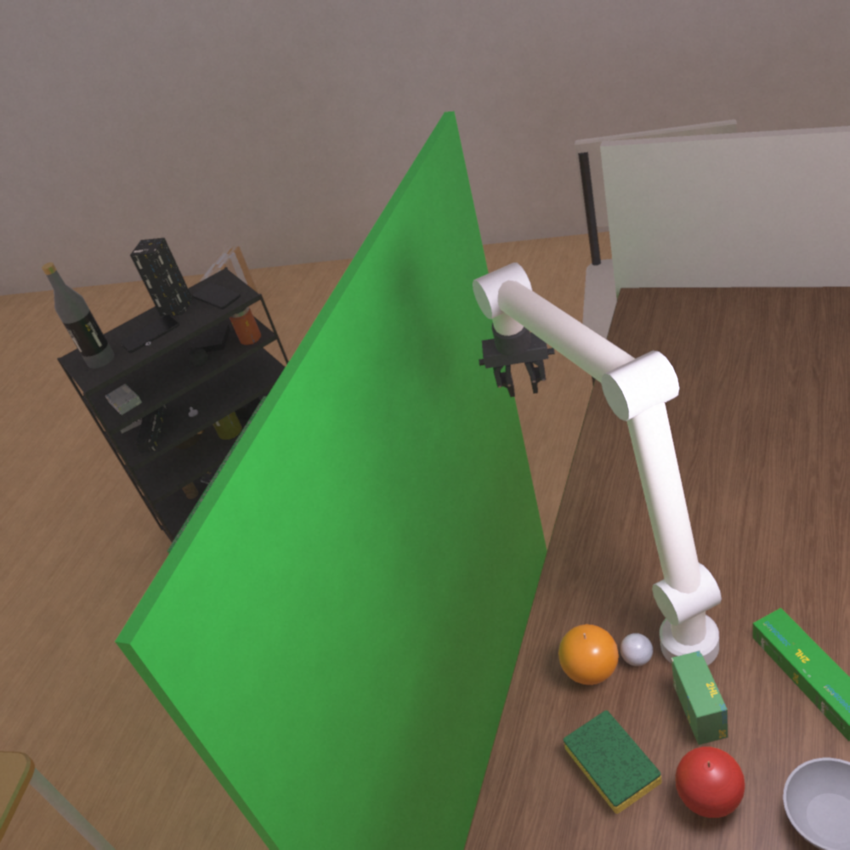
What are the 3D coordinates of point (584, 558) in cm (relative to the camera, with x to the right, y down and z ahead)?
(24.3, 20.4, 144.3)

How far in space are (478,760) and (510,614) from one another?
359 millimetres

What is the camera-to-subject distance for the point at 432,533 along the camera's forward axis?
5.906 ft

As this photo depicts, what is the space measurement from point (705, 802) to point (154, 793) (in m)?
1.687

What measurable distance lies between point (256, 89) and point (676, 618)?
3.011m

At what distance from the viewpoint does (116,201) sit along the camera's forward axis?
406.8cm

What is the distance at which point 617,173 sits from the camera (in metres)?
1.764

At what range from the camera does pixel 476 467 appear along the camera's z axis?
2027 millimetres

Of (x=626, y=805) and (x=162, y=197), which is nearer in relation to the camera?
(x=626, y=805)

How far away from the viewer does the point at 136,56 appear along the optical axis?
3.594 metres

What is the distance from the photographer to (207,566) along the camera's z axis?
43.96 inches

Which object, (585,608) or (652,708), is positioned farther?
(585,608)

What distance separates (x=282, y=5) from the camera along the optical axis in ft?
11.059

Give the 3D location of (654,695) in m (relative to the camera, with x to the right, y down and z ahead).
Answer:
(0.304, 0.358, 1.250)

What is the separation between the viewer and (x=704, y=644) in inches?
49.21

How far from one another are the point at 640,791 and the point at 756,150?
110.1 cm

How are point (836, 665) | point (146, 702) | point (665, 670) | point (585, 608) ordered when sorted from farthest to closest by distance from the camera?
point (146, 702)
point (585, 608)
point (665, 670)
point (836, 665)

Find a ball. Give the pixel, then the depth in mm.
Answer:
(636, 649), 1262 mm
